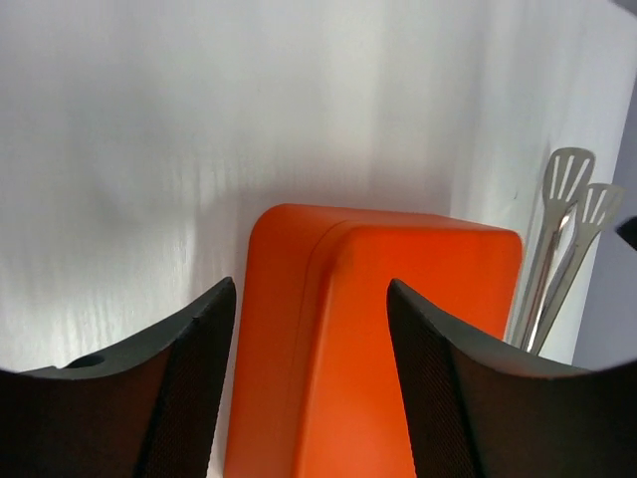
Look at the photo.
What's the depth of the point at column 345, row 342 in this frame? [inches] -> about 7 in
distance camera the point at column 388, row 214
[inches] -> about 10 in
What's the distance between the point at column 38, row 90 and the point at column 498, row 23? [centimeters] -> about 31 cm
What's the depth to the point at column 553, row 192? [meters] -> about 0.42 m
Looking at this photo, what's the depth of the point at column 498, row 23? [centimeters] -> about 30 cm
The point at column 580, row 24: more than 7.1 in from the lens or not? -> yes
